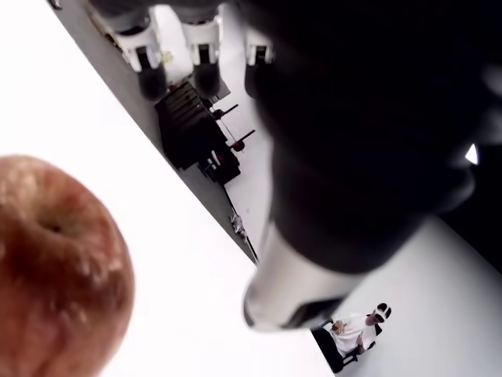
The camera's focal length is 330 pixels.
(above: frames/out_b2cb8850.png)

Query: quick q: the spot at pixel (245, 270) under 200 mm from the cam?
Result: no
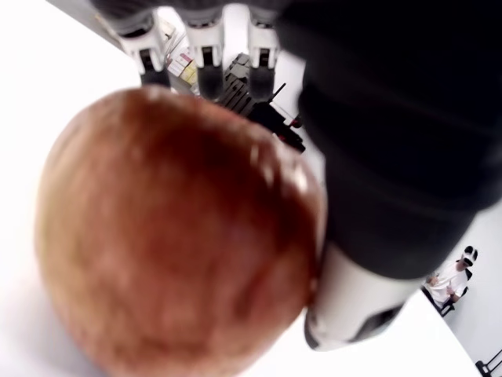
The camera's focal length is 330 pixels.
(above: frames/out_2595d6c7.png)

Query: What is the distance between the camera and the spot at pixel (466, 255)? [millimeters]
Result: 2903 mm
